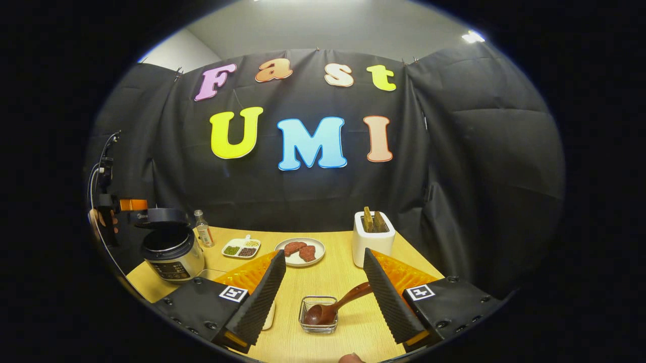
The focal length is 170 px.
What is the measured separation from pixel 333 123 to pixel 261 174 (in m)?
0.525

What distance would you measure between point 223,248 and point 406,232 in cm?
104.6

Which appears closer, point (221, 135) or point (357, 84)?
point (221, 135)

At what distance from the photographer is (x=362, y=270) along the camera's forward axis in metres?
0.445

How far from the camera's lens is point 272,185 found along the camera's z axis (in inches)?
34.10

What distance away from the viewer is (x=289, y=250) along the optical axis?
56.7 centimetres

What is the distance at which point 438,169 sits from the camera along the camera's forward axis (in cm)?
82.9

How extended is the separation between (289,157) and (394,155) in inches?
25.63

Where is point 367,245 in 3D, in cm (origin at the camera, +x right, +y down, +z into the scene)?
(12.4, 20.0, 42.4)

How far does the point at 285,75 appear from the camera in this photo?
0.811m

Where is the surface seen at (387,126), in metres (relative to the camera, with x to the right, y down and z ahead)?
(0.418, -0.431, 0.950)

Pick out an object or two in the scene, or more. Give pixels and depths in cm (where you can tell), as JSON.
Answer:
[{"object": "plate", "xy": [296, 261], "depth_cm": 50.9}, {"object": "little bottle", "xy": [203, 230], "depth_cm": 51.6}, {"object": "rice cooker", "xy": [171, 249]}, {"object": "white chopstick holder", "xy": [374, 242], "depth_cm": 41.7}, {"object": "small glass dish", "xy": [318, 323]}]

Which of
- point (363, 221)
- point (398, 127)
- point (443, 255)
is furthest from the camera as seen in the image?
point (398, 127)

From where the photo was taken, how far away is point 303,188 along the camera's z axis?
2.930 feet

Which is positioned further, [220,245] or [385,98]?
[385,98]

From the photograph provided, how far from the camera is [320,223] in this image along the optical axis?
0.927 m

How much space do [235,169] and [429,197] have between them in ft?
3.974

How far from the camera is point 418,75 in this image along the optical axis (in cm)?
80.8
